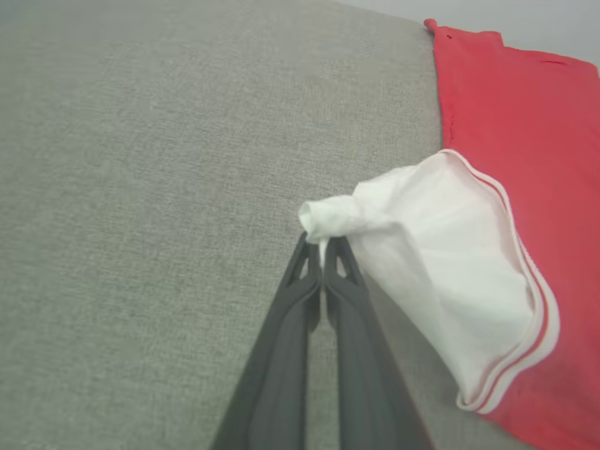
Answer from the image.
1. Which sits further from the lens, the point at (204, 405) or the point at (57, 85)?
point at (57, 85)
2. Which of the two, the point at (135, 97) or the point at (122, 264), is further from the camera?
point at (135, 97)
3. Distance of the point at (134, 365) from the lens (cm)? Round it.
14
